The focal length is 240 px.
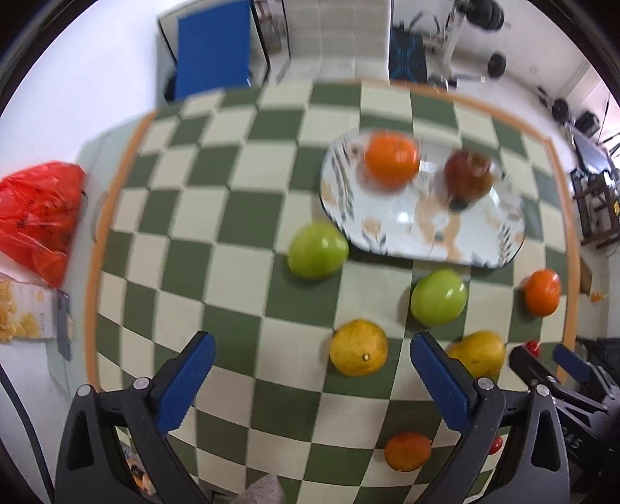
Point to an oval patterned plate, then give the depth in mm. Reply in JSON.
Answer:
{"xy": [418, 228], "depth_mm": 247}

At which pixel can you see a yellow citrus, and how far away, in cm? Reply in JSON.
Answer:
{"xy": [358, 352], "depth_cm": 19.2}

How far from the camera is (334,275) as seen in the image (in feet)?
0.843

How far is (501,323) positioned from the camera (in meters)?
0.225

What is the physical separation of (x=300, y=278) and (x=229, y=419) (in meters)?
0.203

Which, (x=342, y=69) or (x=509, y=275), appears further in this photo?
(x=342, y=69)

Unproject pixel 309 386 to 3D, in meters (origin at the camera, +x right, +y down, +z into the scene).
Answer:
(-0.002, 0.138, 0.239)

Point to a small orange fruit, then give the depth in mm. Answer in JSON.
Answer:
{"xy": [407, 452], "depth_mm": 175}

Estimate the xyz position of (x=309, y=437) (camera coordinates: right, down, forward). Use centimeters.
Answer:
(-0.3, 20.8, 22.8)

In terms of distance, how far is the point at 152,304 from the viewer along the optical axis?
0.273m

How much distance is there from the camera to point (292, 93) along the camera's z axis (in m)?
0.306

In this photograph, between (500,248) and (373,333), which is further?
(500,248)

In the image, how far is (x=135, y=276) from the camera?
28.3cm

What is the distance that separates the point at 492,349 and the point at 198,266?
350 millimetres

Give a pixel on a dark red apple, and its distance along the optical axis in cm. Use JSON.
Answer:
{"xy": [468, 175], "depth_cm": 20.2}

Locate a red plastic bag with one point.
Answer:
[38, 216]

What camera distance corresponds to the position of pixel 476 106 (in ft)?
0.906

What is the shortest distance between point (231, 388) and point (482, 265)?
0.325 metres

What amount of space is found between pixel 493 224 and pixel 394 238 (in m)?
0.147

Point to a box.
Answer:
(30, 313)

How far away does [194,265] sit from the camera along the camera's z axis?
0.275m

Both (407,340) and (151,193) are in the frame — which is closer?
(407,340)

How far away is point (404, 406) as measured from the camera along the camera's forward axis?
8.82 inches
